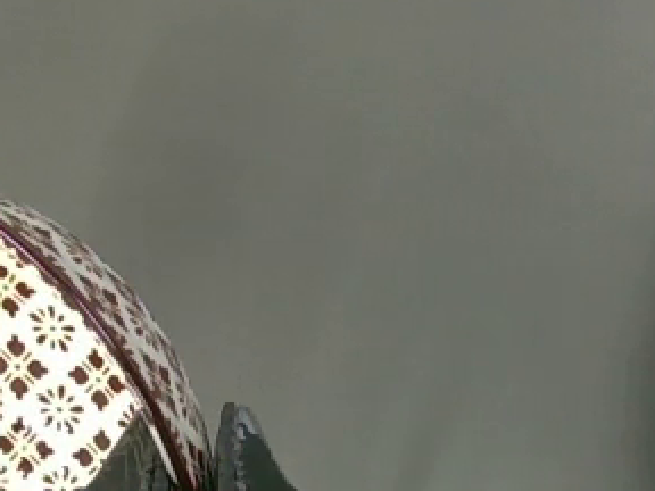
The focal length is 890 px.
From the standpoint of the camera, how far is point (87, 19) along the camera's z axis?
379mm

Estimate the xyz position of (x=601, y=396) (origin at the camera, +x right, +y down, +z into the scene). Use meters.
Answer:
(0.096, 0.055, 0.331)

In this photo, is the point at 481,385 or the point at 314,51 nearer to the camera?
the point at 481,385

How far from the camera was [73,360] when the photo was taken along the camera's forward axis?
15.6cm

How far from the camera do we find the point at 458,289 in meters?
0.343

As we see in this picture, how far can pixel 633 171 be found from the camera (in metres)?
0.343

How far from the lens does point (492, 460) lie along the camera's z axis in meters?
0.331

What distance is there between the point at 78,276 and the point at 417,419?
0.773 feet

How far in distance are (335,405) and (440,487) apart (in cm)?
4.8

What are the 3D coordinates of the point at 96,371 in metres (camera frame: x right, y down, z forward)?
(-0.041, 0.023, 0.155)

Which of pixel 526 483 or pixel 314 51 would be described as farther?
pixel 314 51

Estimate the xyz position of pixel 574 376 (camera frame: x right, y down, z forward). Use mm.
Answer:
(87, 48, 333)

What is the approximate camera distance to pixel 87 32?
378 millimetres

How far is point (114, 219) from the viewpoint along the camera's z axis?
0.363m

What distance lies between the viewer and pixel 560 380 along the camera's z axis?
1.094 feet

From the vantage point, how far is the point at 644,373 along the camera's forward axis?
33.0 centimetres

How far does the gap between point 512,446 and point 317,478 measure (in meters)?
0.072

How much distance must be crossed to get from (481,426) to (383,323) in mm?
52

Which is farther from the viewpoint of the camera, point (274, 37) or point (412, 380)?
point (274, 37)

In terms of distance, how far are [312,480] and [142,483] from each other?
240 millimetres

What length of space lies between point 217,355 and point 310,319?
0.040 metres
